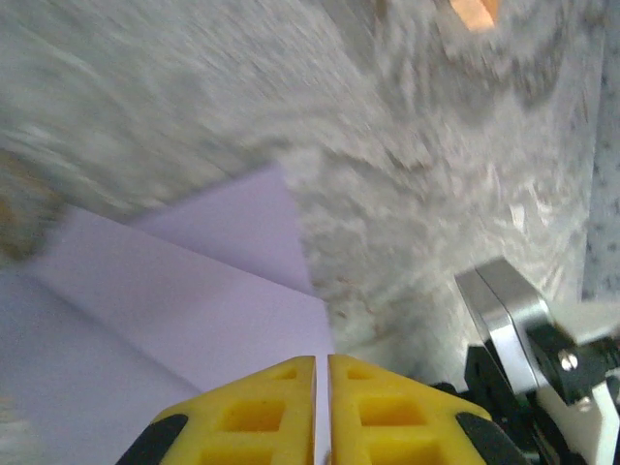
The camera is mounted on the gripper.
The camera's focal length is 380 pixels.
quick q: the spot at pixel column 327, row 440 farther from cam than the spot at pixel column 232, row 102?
Yes
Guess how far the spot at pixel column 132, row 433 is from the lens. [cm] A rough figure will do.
It's 12 centimeters away.
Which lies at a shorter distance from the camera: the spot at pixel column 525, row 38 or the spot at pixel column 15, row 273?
The spot at pixel column 15, row 273 is in front.
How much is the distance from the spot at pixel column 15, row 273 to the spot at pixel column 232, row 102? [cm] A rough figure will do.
Close to 8 centimeters.
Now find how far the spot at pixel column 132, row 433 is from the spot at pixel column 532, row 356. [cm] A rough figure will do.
Close to 14 centimeters.
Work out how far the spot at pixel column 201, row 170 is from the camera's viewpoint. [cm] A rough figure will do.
I'd estimate 12 centimeters.
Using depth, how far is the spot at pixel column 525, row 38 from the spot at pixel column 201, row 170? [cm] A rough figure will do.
Approximately 27 centimeters.
